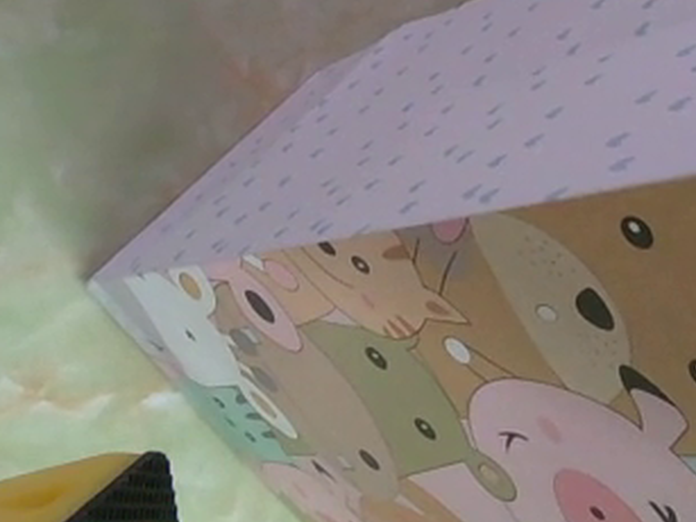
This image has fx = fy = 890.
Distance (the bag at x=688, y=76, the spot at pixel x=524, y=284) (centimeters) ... 4
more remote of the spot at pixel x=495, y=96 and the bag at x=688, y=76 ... spot at pixel x=495, y=96
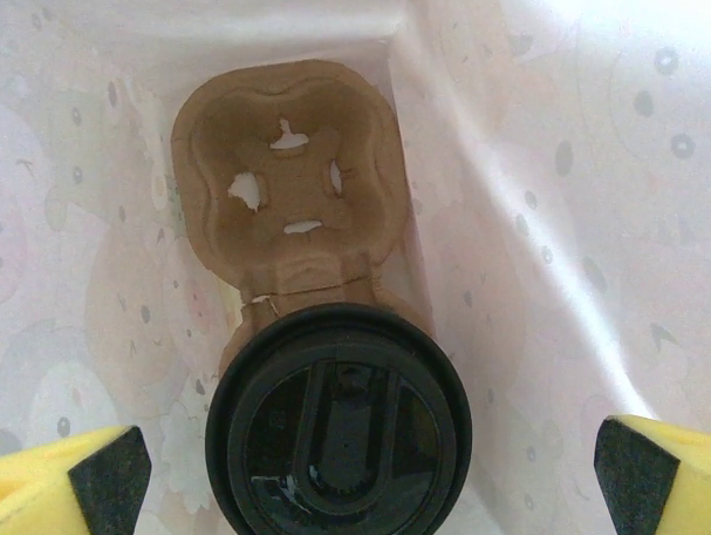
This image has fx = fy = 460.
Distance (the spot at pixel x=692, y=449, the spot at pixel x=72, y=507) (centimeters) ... 10
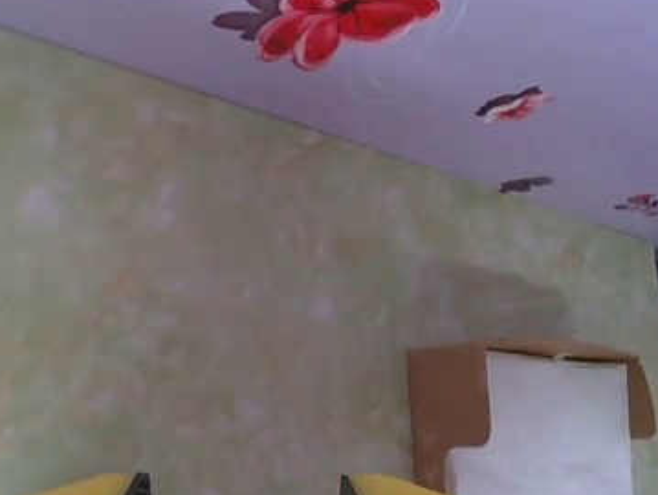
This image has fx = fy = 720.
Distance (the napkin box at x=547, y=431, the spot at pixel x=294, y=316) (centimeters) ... 23
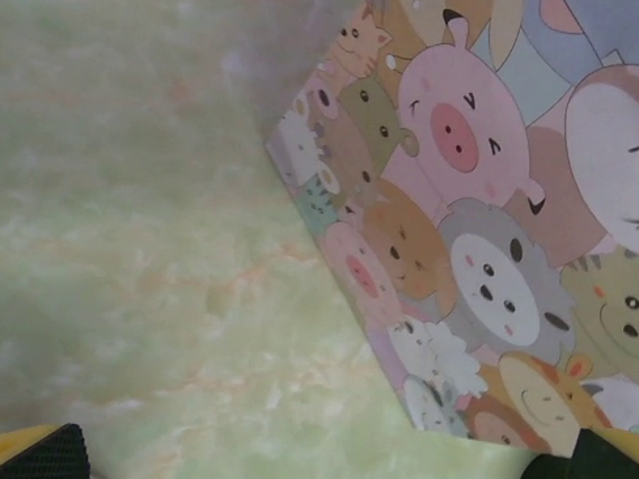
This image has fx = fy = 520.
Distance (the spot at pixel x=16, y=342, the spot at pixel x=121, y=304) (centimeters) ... 5
